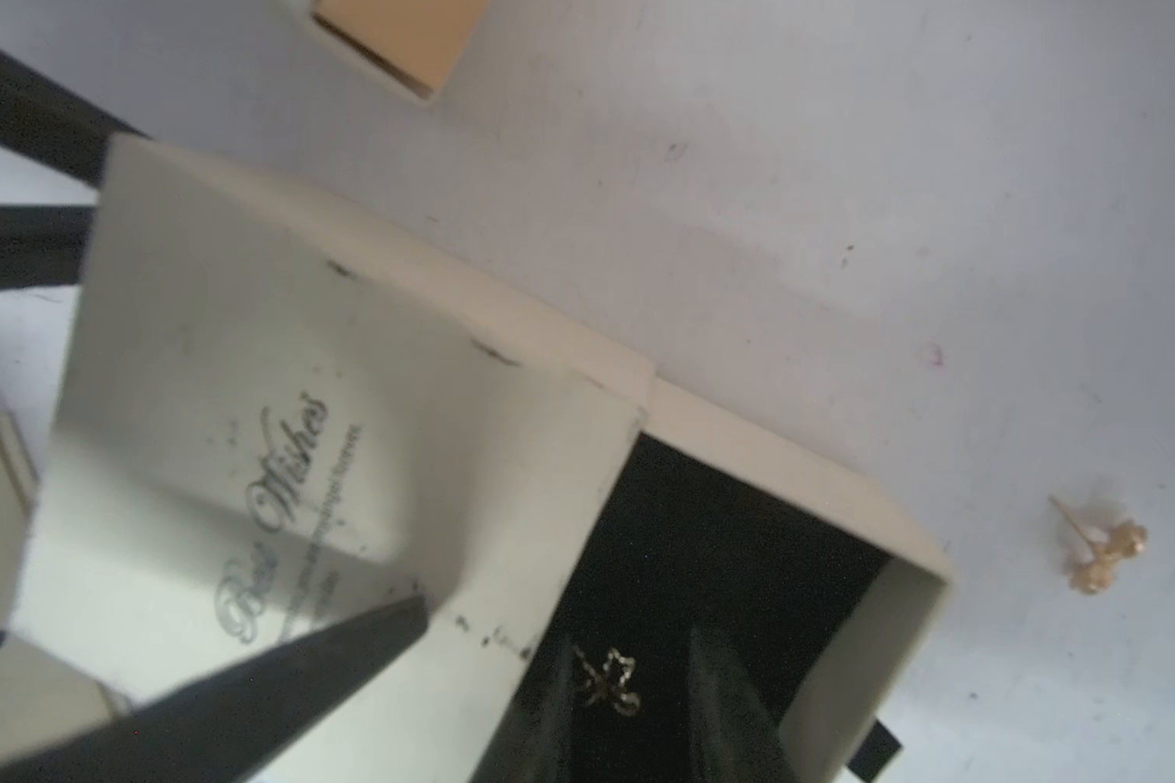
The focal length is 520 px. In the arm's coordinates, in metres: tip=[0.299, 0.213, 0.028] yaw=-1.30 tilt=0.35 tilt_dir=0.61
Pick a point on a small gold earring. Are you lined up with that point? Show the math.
Small gold earring: at (609, 682)
Going straight down, the gripper lands at: (609, 607)
Error right in the image: about 0.000 m
Error up in the image: about -0.016 m
Image right, in the arm's axes = (cos(yaw), sin(yaw)) = (cos(-1.30), sin(-1.30)) = (0.267, -0.964)
Image up, in the arm's axes = (-sin(yaw), cos(yaw)) = (0.964, 0.267)
Move = error right * image right + error up * image up = 0.000 * (0.267, -0.964) + (-0.016) * (0.964, 0.267) = (-0.015, -0.004) m
Target = tip + move = (0.299, 0.213) + (-0.015, -0.004) = (0.284, 0.209) m
Distance to move = sqrt((-0.015)^2 + (-0.004)^2) = 0.016 m
Lined up (within 0.02 m)? 0.016 < 0.02, so yes
